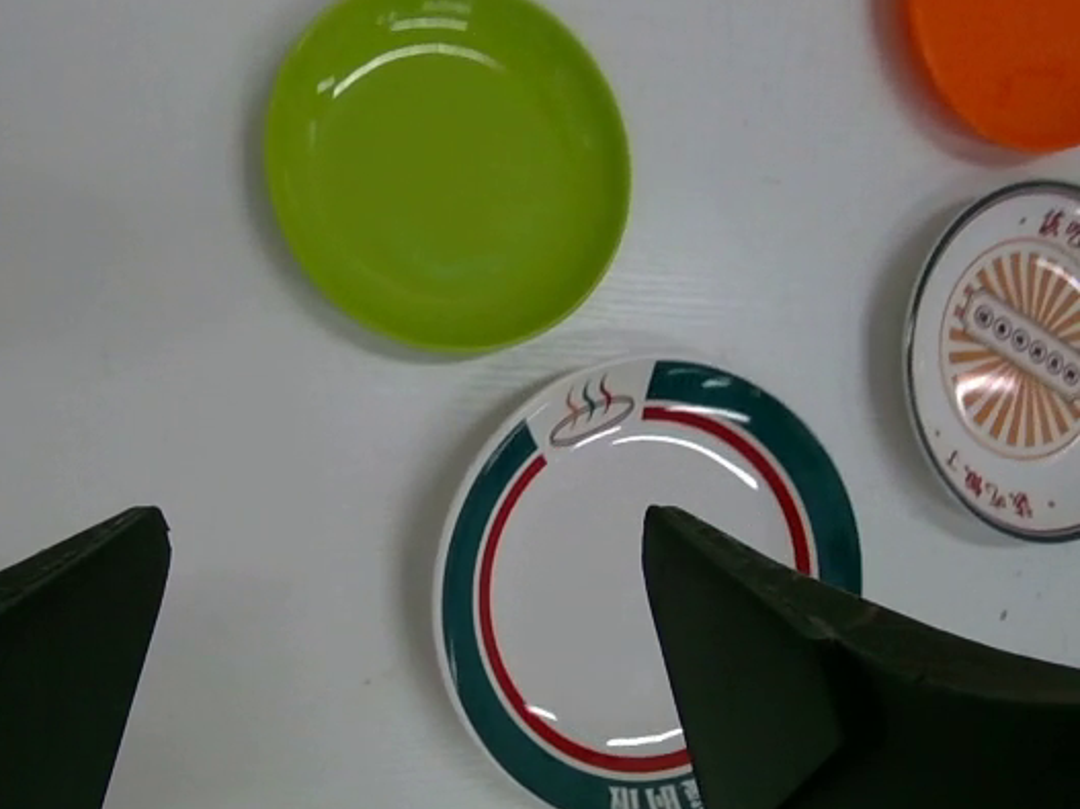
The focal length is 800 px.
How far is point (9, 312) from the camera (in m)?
0.291
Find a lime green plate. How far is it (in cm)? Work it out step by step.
Pixel: (449, 148)
Edges: (267, 163), (628, 163)
Size in pixels = 628 - 267 = 361 px
True size ≈ 14.9 cm
Distance = focal length × true size / size in pixels = 800 × 14.9 / 361 = 33.0 cm
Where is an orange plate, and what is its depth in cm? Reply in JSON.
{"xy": [990, 1], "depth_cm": 39.7}
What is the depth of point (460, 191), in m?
0.329
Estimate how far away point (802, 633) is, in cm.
8.7
